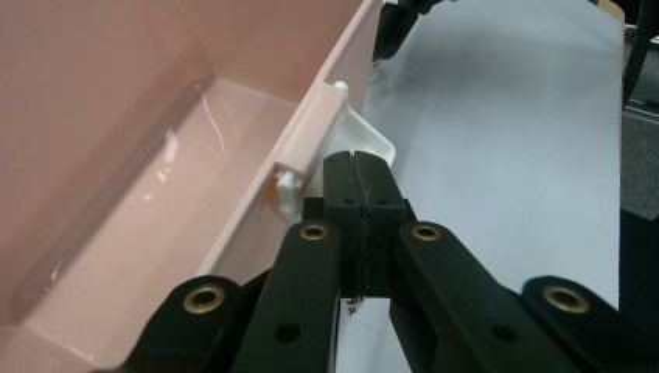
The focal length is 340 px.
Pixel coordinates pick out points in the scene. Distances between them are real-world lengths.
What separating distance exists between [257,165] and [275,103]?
0.06 meters

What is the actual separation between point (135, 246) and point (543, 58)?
35.7 centimetres

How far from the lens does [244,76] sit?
0.859 feet

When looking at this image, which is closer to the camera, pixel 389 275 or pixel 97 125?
pixel 389 275

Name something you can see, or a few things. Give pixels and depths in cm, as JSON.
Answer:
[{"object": "pink box", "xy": [156, 156], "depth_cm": 24.0}]

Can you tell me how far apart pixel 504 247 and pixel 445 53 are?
0.18 metres

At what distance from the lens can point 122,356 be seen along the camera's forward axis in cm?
17.9

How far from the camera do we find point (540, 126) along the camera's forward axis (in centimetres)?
26.2

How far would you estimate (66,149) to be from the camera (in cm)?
20.1

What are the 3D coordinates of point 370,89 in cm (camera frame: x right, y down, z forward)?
(3.4, -8.0, 27.6)

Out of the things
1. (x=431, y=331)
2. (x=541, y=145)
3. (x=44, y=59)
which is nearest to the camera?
(x=431, y=331)

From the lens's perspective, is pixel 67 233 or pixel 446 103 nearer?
pixel 67 233

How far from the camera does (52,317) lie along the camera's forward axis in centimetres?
18.8

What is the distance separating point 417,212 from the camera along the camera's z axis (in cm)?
22.5

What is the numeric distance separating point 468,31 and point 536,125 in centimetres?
11.4

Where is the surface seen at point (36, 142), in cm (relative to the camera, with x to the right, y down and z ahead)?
(-16.2, -2.5, 18.4)

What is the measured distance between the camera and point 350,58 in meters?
0.12

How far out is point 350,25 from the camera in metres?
0.11
